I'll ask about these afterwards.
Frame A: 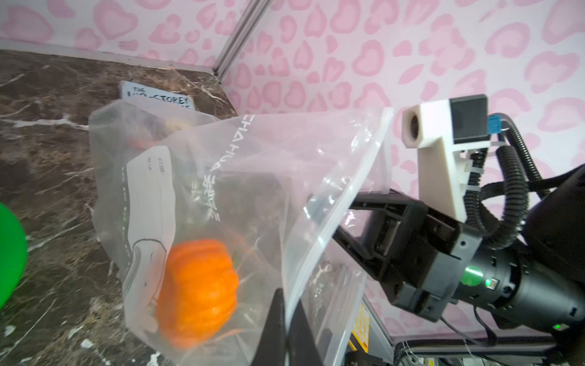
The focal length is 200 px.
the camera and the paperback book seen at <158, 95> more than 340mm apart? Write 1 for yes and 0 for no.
1

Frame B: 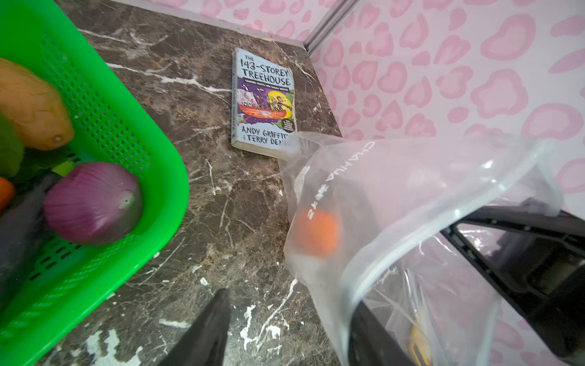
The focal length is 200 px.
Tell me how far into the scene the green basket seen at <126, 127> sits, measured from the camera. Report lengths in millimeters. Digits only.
197

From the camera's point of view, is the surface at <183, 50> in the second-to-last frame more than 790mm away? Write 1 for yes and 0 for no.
0

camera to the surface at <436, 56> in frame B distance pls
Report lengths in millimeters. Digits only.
469

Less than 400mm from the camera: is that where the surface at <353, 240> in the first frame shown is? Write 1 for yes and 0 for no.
1

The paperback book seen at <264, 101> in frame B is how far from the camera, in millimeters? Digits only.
400

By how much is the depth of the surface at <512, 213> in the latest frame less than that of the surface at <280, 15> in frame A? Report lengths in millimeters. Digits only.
406

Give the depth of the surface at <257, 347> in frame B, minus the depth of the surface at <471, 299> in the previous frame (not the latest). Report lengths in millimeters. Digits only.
135

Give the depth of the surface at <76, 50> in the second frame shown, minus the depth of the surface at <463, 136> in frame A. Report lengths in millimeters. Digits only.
34

